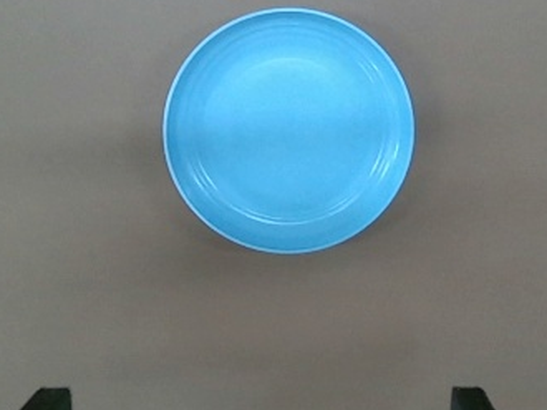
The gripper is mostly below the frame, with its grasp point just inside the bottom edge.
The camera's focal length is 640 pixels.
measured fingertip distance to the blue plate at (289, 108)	36.8 cm
